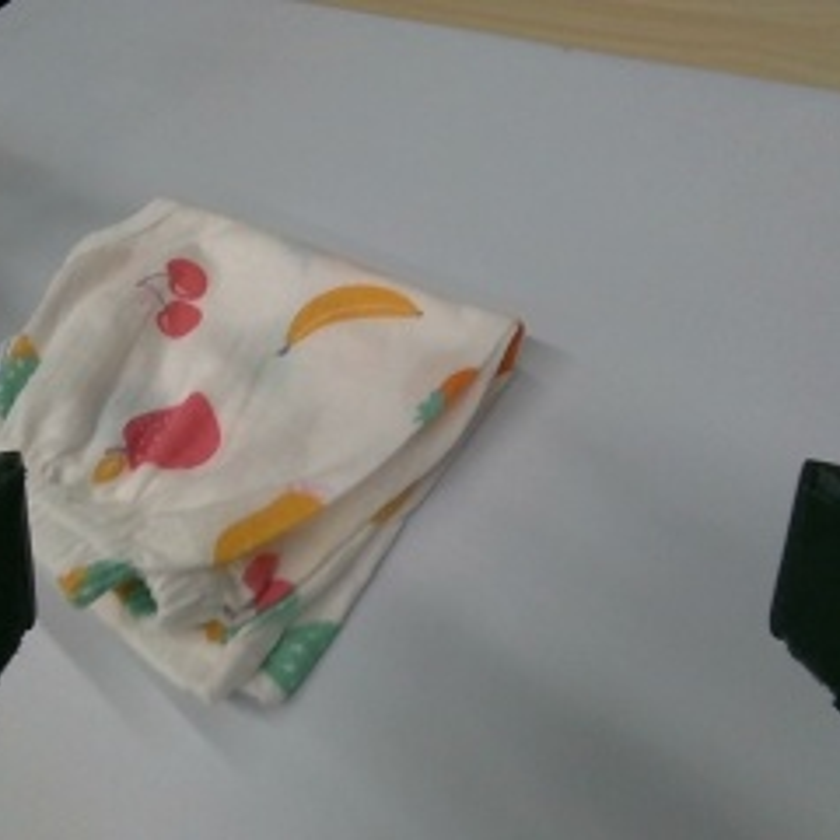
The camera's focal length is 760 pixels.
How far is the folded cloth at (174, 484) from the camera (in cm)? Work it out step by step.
True span ≈ 13.7 cm
Edges: (88, 613), (328, 256)
Apparent span = sqrt((328 - 88)^2 + (613 - 256)^2) = 430 px
Distance from the camera = focal length * true span / apparent span = 760 * 13.7 / 430 = 24.2 cm
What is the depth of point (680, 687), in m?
0.168
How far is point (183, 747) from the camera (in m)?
0.187
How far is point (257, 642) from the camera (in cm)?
19.0
